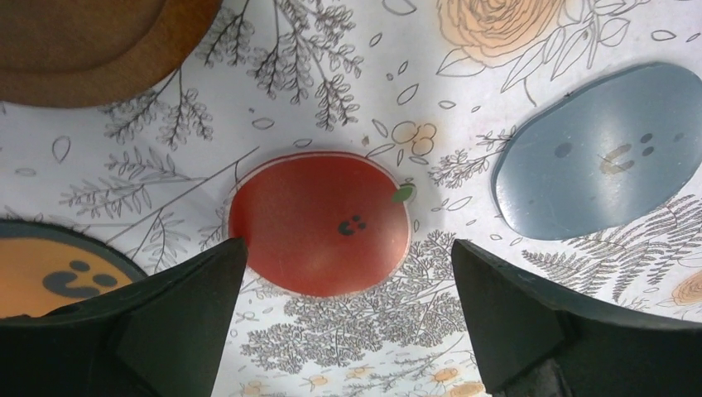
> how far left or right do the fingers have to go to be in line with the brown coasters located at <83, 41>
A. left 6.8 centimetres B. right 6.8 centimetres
A.
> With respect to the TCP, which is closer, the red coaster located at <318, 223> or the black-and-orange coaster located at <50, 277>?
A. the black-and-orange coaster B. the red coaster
B.
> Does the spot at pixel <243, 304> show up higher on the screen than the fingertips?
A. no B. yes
A.
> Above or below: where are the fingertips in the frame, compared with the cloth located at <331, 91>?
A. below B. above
A.
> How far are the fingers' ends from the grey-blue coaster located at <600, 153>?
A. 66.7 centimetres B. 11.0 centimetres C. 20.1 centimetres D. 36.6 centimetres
B.
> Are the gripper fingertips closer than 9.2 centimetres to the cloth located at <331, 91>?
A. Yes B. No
A.
